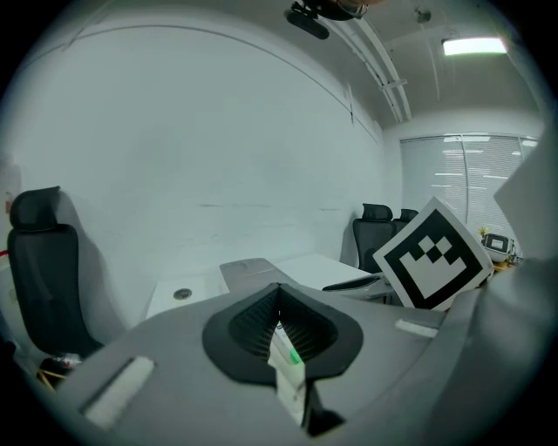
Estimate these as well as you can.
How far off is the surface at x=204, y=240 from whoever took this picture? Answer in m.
0.526 m
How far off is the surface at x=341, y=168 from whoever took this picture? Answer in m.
1.054 m
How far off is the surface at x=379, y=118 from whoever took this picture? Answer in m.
1.879 m
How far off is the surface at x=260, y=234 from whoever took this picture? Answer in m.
0.680 m
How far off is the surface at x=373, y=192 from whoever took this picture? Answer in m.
1.577 m
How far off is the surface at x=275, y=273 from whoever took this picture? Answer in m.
0.451 m
